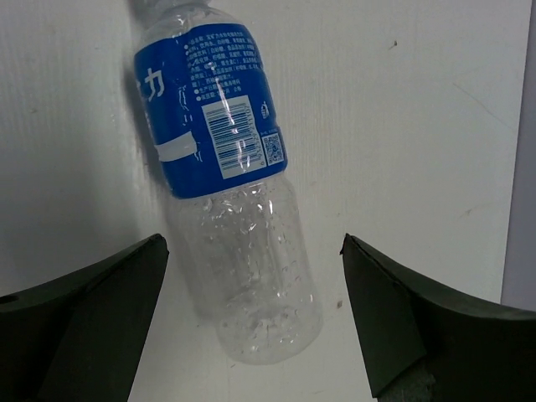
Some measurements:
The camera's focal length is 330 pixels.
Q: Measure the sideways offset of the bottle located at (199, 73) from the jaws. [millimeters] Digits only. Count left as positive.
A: +22
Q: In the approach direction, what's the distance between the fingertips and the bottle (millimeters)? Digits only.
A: 46
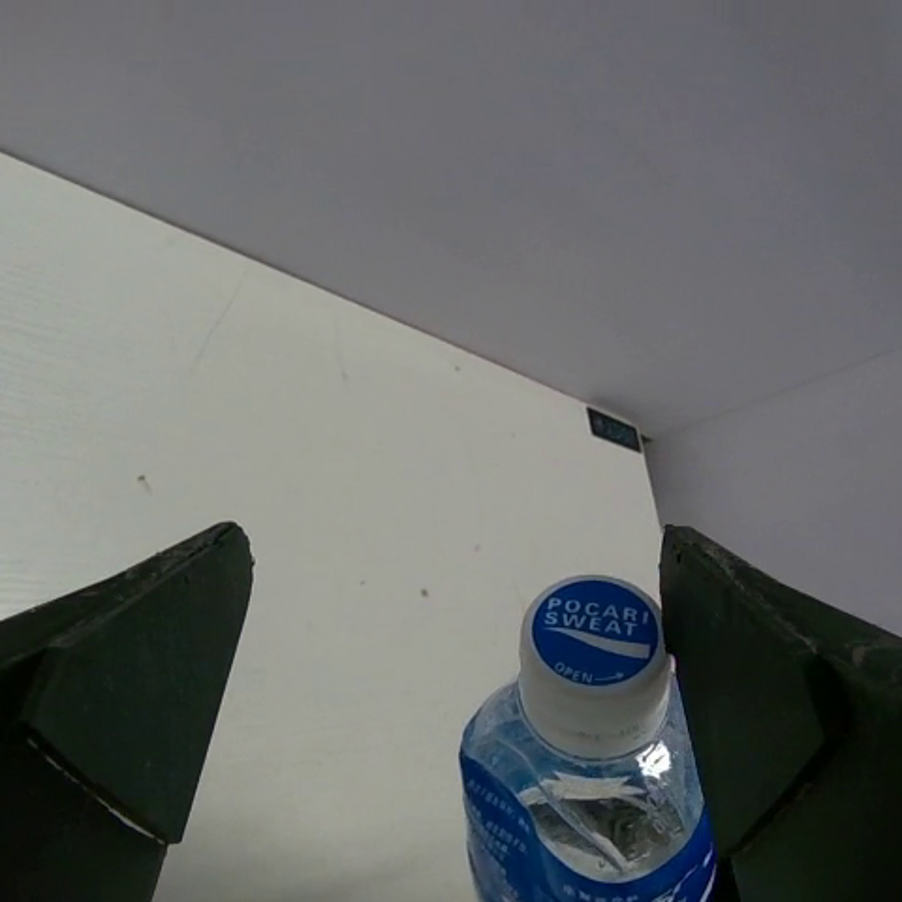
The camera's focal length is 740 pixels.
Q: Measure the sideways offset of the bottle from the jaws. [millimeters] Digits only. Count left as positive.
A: -27
